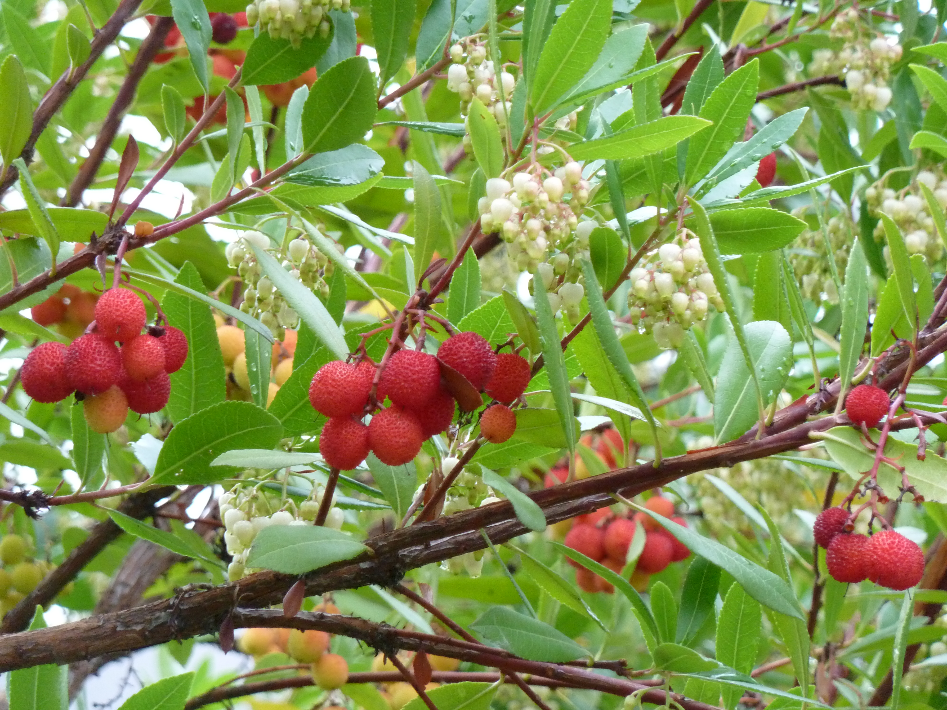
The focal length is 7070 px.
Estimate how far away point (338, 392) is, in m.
2.370
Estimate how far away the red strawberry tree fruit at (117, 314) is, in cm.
259.5
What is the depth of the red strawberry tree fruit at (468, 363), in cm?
260.0
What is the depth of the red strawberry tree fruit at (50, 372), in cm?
260.0
